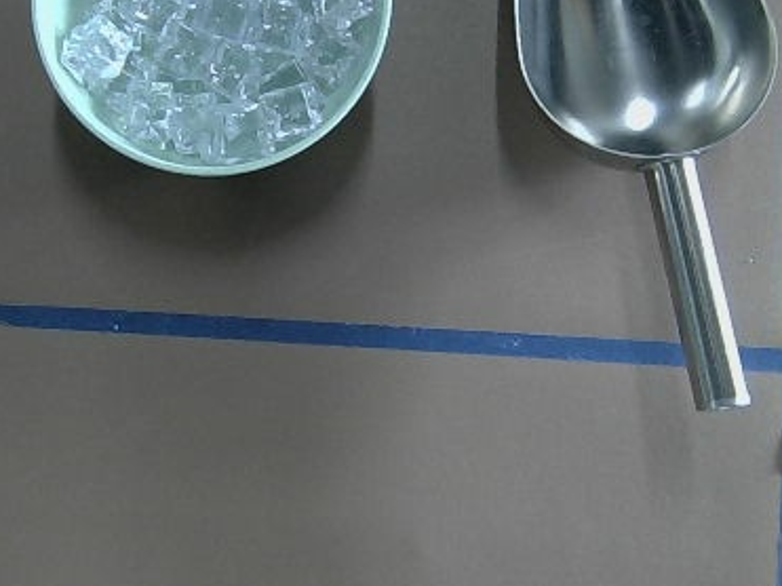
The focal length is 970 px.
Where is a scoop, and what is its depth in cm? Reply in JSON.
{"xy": [646, 32], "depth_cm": 38.8}
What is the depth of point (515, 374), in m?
0.410
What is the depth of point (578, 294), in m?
0.411
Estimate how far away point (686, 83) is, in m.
0.385
